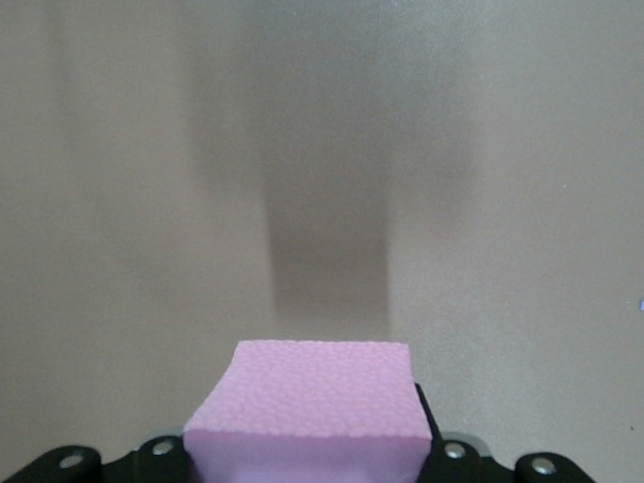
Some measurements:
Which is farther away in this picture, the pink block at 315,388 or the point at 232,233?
point at 232,233
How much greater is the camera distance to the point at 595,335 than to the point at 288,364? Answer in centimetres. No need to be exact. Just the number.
9
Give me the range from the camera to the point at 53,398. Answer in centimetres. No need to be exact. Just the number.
30
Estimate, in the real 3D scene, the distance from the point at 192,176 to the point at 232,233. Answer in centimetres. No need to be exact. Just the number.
4
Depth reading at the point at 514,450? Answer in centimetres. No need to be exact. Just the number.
25
